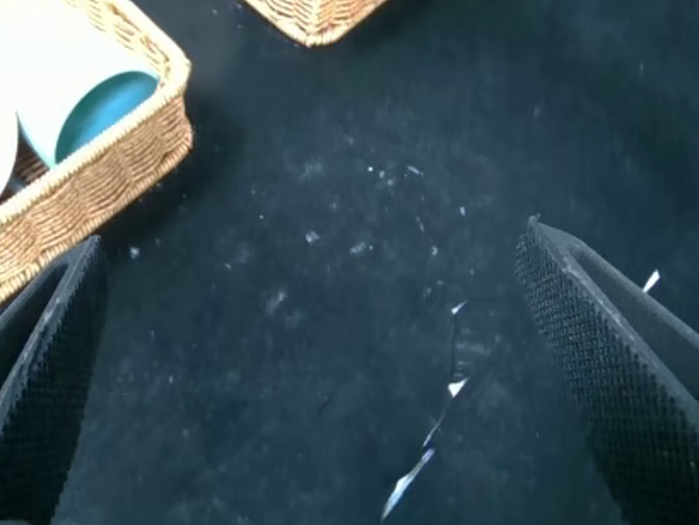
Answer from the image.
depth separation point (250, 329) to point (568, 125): 105 mm
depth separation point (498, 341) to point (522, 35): 100 mm
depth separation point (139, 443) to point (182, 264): 42 mm
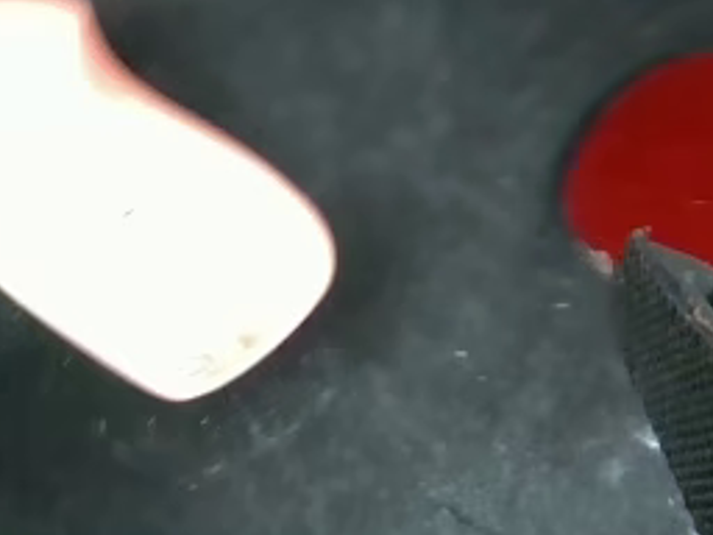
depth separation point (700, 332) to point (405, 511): 186 mm
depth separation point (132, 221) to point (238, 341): 25 mm
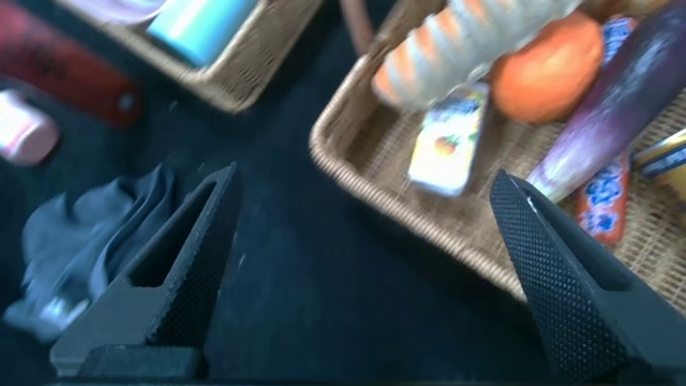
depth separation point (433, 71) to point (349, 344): 60 mm
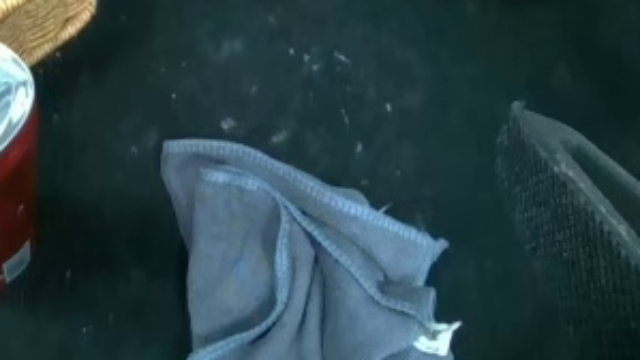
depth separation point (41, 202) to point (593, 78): 160 mm
